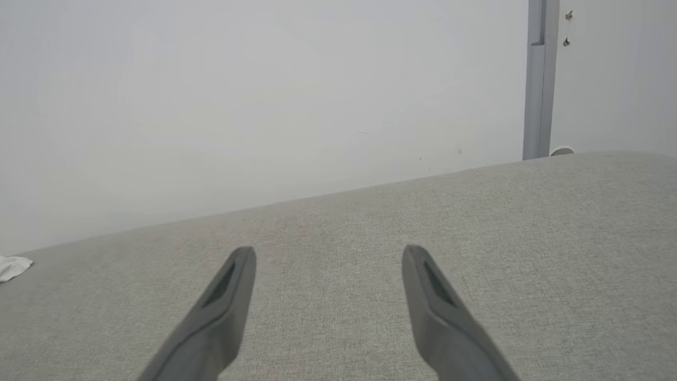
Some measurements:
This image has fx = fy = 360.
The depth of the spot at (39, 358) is 325 mm.
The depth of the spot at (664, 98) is 665 mm.
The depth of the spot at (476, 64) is 576 mm.
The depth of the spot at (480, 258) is 321 mm.
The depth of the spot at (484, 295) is 287 mm.
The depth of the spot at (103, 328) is 341 mm.
